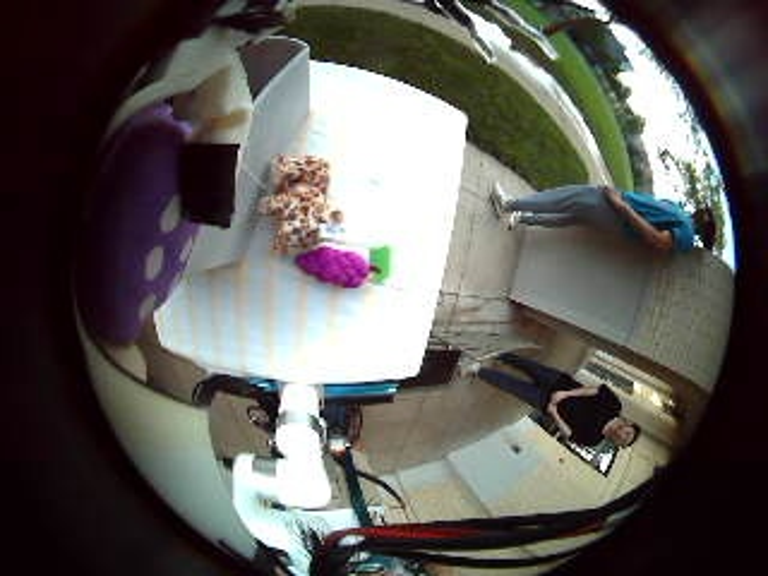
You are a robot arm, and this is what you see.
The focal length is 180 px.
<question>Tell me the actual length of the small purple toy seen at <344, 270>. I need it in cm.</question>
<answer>12 cm</answer>
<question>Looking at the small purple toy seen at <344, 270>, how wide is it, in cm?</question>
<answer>5 cm</answer>
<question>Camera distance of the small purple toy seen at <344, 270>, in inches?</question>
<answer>11 in</answer>
